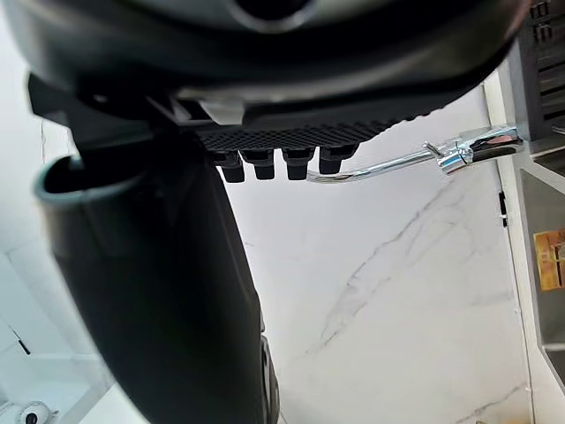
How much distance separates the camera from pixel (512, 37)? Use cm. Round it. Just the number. 8
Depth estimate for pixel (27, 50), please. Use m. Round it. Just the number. 0.04
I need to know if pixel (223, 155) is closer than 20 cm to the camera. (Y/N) Y
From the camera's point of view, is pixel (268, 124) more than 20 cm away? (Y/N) N
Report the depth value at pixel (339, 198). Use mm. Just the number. 622
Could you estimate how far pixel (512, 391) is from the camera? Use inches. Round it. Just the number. 26
